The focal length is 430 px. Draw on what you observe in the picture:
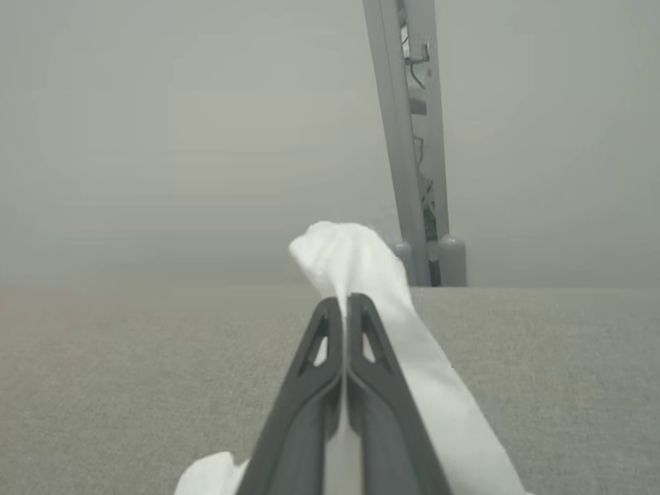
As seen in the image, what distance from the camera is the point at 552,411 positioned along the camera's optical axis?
238 millimetres

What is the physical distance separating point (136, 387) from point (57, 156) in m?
0.564

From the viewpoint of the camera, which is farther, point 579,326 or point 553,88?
point 553,88

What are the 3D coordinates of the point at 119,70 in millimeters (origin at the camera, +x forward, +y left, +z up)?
(606, 290, 243)

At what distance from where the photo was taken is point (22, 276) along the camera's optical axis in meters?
0.943

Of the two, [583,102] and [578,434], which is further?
[583,102]

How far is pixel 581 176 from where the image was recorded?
0.525 m

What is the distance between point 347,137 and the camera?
577 millimetres

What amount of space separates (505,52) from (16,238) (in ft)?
3.091

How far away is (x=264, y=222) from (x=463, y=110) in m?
0.338

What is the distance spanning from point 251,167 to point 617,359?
51.7 centimetres

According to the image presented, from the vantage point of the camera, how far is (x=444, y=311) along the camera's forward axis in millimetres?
339

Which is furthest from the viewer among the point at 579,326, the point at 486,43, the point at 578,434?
the point at 486,43

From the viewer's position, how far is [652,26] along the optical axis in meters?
0.422

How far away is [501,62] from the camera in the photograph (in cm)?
48.2

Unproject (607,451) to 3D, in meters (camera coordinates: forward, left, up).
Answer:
(0.212, -0.144, -0.106)

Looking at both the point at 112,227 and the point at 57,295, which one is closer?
the point at 57,295

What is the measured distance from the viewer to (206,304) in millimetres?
412

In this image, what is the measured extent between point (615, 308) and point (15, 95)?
831mm

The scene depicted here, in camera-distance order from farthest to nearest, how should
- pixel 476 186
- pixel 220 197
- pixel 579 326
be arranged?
pixel 220 197, pixel 476 186, pixel 579 326

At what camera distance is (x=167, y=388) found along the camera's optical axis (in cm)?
31.4

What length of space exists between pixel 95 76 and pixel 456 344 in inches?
24.15

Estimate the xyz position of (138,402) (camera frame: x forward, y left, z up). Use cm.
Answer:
(30.7, 13.9, -11.2)
